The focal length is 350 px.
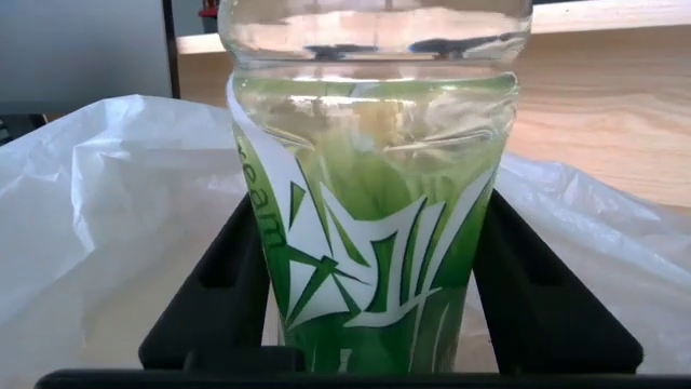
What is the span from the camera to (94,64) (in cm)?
39.9

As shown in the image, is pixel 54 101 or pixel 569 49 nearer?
pixel 569 49

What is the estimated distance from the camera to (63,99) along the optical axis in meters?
0.421

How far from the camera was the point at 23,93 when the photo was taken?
1.414 ft

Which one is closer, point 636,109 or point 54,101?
point 636,109

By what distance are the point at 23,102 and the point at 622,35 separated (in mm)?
668

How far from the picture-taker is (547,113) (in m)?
0.372

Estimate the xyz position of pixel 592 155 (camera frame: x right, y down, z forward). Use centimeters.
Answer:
(26.4, -4.2, 36.8)

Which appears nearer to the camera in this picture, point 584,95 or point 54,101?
point 584,95

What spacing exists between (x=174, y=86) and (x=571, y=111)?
0.429 meters

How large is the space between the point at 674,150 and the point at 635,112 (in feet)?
0.172

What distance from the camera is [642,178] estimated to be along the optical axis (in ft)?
1.171

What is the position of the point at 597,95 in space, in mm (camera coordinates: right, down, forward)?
(255, -99, 347)

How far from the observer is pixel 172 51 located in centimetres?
38.0

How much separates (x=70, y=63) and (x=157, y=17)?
131 mm

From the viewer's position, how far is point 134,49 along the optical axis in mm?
384

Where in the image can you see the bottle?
(373, 216)

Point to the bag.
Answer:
[97,205]

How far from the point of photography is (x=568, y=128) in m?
0.369
